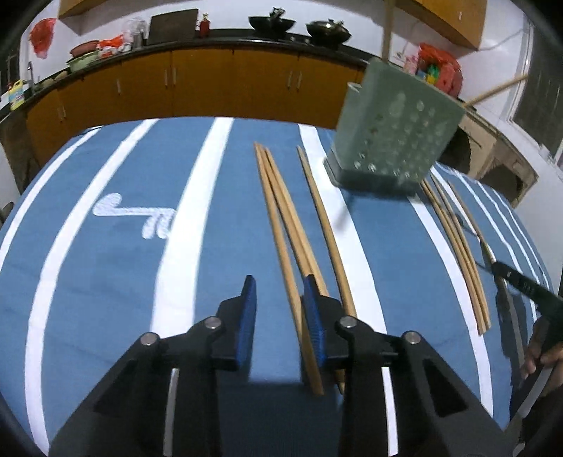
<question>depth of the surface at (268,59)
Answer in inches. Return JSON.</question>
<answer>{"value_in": 38.0}</answer>
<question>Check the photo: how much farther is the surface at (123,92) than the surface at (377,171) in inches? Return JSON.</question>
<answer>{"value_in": 28.1}</answer>
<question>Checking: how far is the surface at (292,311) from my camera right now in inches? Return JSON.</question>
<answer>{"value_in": 5.3}</answer>
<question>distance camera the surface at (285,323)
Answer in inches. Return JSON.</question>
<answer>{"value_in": 5.0}</answer>
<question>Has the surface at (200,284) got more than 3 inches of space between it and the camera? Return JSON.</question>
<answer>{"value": true}</answer>
